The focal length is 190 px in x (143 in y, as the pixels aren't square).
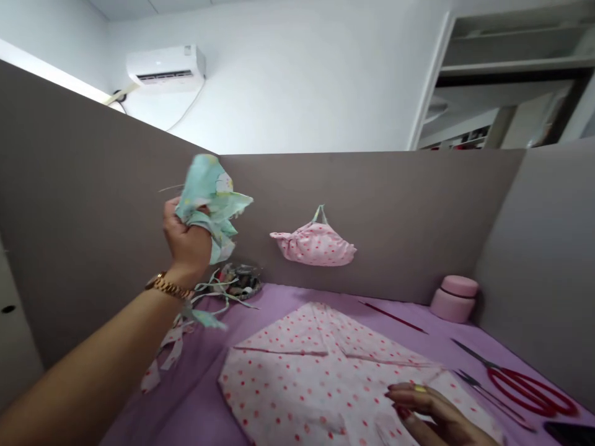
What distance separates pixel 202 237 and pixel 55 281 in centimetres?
70.7

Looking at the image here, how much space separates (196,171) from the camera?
0.569 ft

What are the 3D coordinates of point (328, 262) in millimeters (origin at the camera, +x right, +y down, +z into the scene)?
(82, 150, 589)

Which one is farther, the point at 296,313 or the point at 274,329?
the point at 296,313

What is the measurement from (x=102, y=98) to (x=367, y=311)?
3.168m

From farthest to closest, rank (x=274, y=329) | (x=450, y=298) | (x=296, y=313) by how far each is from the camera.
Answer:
1. (x=450, y=298)
2. (x=296, y=313)
3. (x=274, y=329)

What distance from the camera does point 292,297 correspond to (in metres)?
0.649

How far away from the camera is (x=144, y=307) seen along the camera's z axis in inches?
6.40

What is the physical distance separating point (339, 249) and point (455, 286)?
0.374m

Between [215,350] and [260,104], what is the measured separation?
2.551m

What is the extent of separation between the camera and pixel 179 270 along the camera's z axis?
196 mm

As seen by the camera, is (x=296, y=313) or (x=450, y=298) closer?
(x=296, y=313)

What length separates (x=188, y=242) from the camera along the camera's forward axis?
203 mm

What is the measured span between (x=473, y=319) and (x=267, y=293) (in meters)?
0.597

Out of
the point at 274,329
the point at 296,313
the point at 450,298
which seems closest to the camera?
the point at 274,329

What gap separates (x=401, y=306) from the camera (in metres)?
0.718

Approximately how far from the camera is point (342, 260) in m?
0.597

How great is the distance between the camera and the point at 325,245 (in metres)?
0.574

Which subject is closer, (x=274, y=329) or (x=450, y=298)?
(x=274, y=329)

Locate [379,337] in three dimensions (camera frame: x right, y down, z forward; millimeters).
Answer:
(194, 380, 540)

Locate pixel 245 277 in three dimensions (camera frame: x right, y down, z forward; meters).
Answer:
(-0.187, 0.262, 0.677)

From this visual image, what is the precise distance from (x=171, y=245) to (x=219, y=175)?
0.131 meters

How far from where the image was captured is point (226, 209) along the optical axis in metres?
0.234
